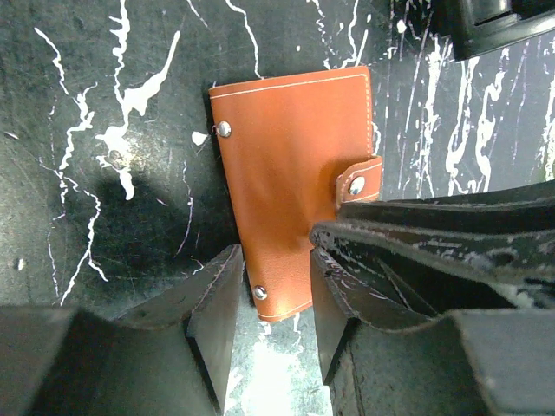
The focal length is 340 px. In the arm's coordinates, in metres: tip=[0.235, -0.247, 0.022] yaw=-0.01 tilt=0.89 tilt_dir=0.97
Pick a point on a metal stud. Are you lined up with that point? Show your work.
Metal stud: at (224, 129)
Where the gripper would land if it went straight down: (272, 254)
Gap right in the picture ≈ -0.022 m
Gap up in the picture ≈ 0.054 m
Picture right, in the arm's axes = (cos(yaw), sin(yaw)) = (cos(-0.01), sin(-0.01)) = (1.000, -0.010)
Picture up, in the arm's axes = (-sin(yaw), cos(yaw)) = (0.010, 1.000)
Move = gap right × picture right + gap up × picture up = -0.022 × (1.000, -0.010) + 0.054 × (0.010, 1.000) = (-0.021, 0.054) m
Goal = tip + move = (0.235, -0.247) + (-0.021, 0.054) = (0.214, -0.193) m
Length of the move = √((-0.021)² + 0.054²) = 0.058 m
Lined up (within 0.02 m)? 0.058 ≥ 0.02, so no
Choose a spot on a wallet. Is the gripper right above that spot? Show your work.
Wallet: at (296, 132)
Where the gripper would land if it went straight down: (272, 254)
Gap right in the picture ≈ 0.008 m
Gap up in the picture ≈ 0.053 m
Picture right, in the arm's axes = (cos(yaw), sin(yaw)) = (cos(-0.01), sin(-0.01)) = (1.000, -0.010)
Picture up, in the arm's axes = (-sin(yaw), cos(yaw)) = (0.010, 1.000)
Move = gap right × picture right + gap up × picture up = 0.008 × (1.000, -0.010) + 0.053 × (0.010, 1.000) = (0.009, 0.053) m
Goal = tip + move = (0.235, -0.247) + (0.009, 0.053) = (0.244, -0.194) m
Length of the move = √(0.009² + 0.053²) = 0.054 m
Lined up (within 0.02 m)? 0.054 ≥ 0.02, so no
